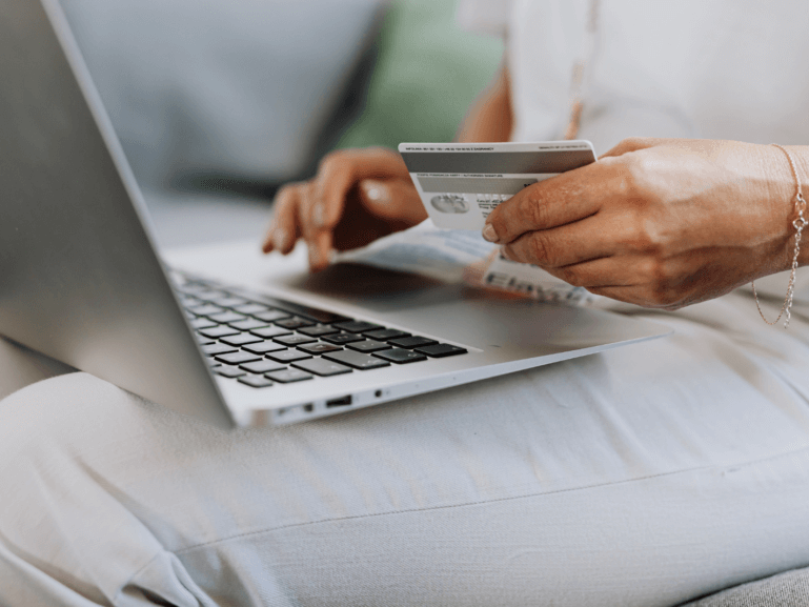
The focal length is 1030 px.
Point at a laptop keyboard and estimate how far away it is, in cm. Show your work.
Position in the image: (292, 338)
Edge pixels: (189, 321), (467, 350)
Size in pixels = sqrt((467 - 189)**2 + (350 - 321)**2) = 280 px
Actual size ~ 12.1 cm
Distance = focal length * actual size / size in pixels = 1030 * 12.1 / 280 = 44.5 cm
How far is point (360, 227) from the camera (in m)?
0.65
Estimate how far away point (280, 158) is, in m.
1.19
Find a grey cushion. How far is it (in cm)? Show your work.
Position in the image: (221, 74)
Edge pixels: (88, 67), (360, 87)
Size in pixels = sqrt((360 - 88)**2 + (87 - 67)**2) = 273 px
Actual size ~ 30.3 cm
Distance = focal length * actual size / size in pixels = 1030 * 30.3 / 273 = 114.3 cm
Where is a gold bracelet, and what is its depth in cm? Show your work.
Position in the image: (797, 247)
Edge pixels: (776, 323), (793, 157)
Size in pixels = sqrt((793 - 776)**2 + (323 - 157)**2) = 167 px
Actual size ~ 7.0 cm
Distance = focal length * actual size / size in pixels = 1030 * 7.0 / 167 = 43.2 cm
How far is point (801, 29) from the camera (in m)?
0.54
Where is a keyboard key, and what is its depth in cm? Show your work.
Position in the image: (297, 309)
Edge pixels: (241, 292), (350, 320)
Size in pixels = sqrt((350 - 241)**2 + (320 - 292)**2) = 113 px
Actual size ~ 5.6 cm
Distance = focal length * actual size / size in pixels = 1030 * 5.6 / 113 = 51.0 cm
